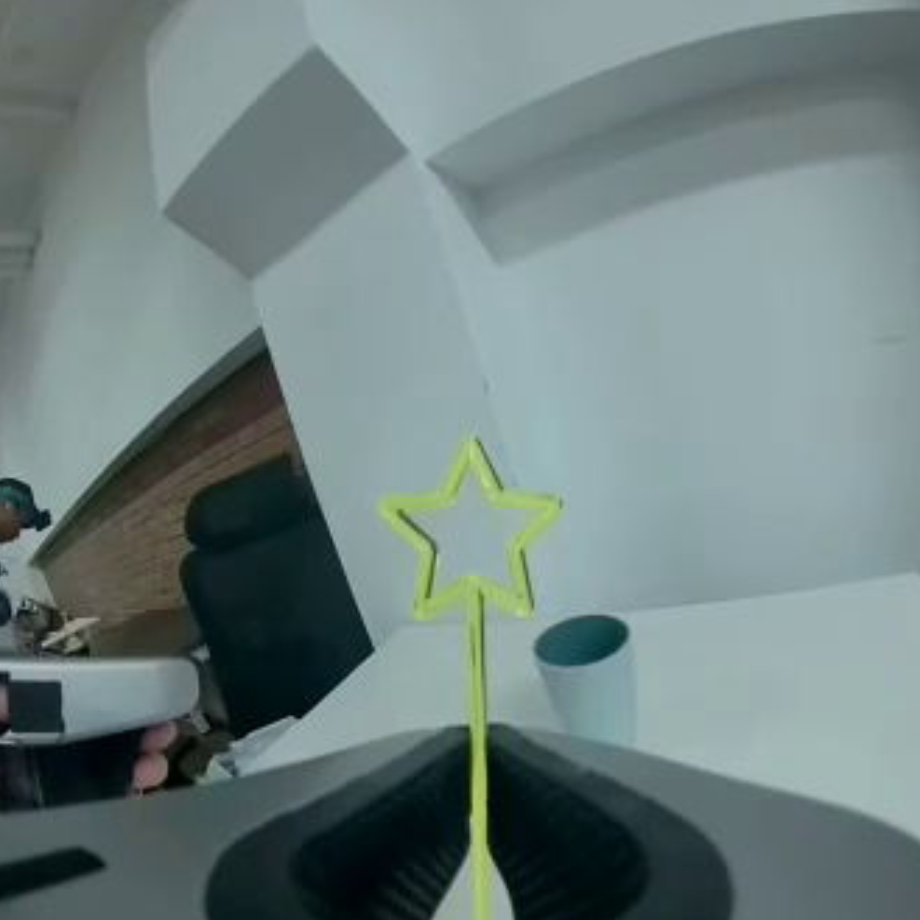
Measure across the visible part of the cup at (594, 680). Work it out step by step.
Physical span ≈ 6.5 cm
Opposite edges: (546, 686), (632, 677)
Apparent span = sqrt((632 - 546)^2 + (686 - 677)^2) = 86 px
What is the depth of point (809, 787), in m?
0.231
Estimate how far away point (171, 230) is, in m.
0.802
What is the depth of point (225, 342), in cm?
83.2
